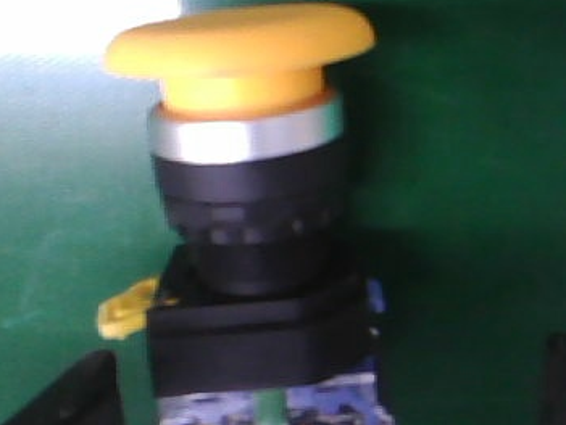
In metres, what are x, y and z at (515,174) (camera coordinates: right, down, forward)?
(0.040, -0.007, 0.136)

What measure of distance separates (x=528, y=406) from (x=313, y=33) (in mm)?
86

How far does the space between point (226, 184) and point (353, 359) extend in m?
0.03

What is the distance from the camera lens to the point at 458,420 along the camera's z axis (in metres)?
0.15

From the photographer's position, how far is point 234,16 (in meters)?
0.11

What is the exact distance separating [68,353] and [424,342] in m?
0.06

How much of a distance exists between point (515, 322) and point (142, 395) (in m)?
0.07

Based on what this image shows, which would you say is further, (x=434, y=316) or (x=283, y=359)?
(x=434, y=316)

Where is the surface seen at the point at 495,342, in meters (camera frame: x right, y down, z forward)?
(0.039, 0.024, 0.144)

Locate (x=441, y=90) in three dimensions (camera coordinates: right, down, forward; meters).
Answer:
(0.027, -0.021, 0.132)

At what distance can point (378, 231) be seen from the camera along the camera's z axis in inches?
5.46

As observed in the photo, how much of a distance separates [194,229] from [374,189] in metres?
0.04

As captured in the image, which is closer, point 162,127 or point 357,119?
point 162,127

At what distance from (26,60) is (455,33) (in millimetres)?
71

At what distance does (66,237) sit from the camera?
14.1cm

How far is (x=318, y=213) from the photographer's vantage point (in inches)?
4.35

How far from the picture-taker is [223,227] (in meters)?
0.11

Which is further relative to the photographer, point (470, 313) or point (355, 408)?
point (470, 313)

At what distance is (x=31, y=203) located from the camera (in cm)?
13.9

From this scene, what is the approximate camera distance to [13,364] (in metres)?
0.15

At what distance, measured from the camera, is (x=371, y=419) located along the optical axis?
119 mm
